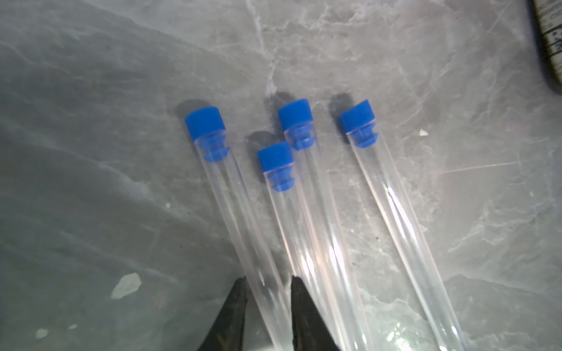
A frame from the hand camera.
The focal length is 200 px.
Comparing the spot at pixel 397,112 and the spot at pixel 63,56, the smaller distance from the camera belongs to the spot at pixel 63,56.
From where the picture was taken, the spot at pixel 195,233 is about 0.095 meters away.
Of the spot at pixel 235,153 and the spot at pixel 297,331, nearest the camera position is the spot at pixel 297,331.
The segment joining the spot at pixel 397,112 and the spot at pixel 297,331 has a length of 0.117 meters.
The range from the camera to the spot at pixel 435,230 is 0.122 meters.
A straight line from the spot at pixel 63,56 to the spot at pixel 235,153 would be 0.081 meters long.
The spot at pixel 234,73 has a depth from the camera of 0.097 meters.
